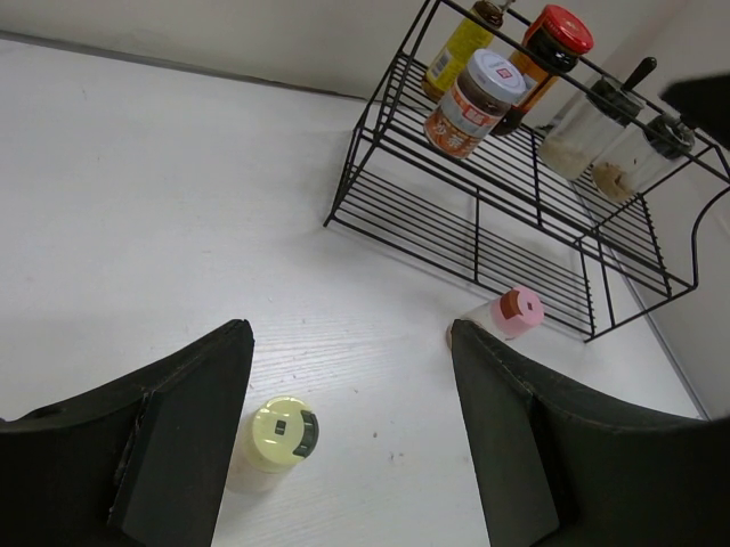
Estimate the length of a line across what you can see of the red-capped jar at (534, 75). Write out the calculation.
Physical size ≈ 5.4 cm
Edges: (512, 55), (548, 88)
Size in pixels = √((548 − 512)² + (88 − 55)²) = 49 px
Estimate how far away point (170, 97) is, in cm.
53.4
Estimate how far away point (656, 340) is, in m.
0.742
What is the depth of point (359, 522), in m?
0.394
